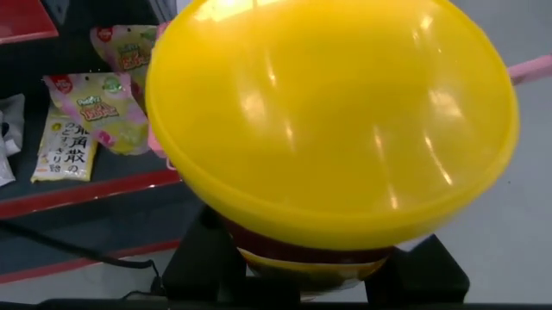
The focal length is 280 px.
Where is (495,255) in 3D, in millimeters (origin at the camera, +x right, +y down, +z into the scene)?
(787, 348, 1015)

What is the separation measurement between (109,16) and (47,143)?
1.066 ft

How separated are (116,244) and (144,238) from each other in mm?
99

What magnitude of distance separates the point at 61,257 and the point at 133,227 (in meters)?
0.260

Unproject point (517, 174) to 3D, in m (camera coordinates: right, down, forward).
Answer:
(0.968, 0.065, 1.134)

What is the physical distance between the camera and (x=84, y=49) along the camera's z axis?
0.661m

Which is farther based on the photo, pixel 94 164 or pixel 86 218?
pixel 86 218

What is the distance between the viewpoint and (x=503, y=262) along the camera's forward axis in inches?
39.63

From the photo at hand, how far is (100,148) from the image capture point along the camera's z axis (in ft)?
2.218

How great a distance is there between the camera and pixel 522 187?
1110 mm

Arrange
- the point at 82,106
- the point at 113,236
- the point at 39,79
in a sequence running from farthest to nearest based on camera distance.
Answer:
the point at 113,236 > the point at 39,79 > the point at 82,106

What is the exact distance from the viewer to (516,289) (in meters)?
0.981

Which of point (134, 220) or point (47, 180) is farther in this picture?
point (134, 220)

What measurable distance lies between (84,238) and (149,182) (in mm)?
549

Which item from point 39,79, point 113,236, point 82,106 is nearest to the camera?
point 82,106

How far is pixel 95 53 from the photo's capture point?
2.197 feet

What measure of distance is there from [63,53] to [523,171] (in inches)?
62.84

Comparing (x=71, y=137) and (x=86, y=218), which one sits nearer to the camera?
(x=71, y=137)

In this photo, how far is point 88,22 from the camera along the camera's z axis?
1.975 ft

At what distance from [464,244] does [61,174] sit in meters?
1.261

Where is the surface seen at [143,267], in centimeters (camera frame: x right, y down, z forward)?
(-46.4, 38.7, 99.9)

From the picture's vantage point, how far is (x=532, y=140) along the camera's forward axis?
1197 mm

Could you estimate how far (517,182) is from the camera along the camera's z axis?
1.120 m
